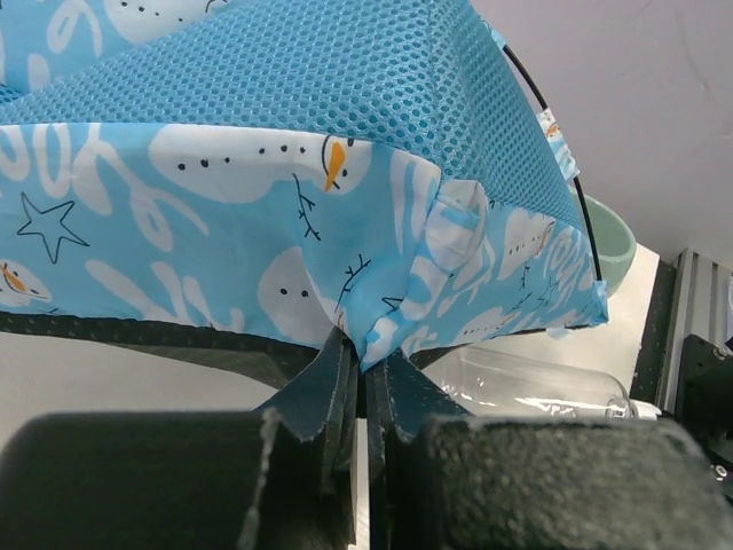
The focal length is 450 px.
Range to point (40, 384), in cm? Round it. 31 centimetres
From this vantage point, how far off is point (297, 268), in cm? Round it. 14 centimetres
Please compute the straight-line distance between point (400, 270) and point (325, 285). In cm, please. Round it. 2 centimetres
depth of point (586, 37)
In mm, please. 609 millimetres
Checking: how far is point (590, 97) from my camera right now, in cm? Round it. 64 centimetres
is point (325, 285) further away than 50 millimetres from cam Yep
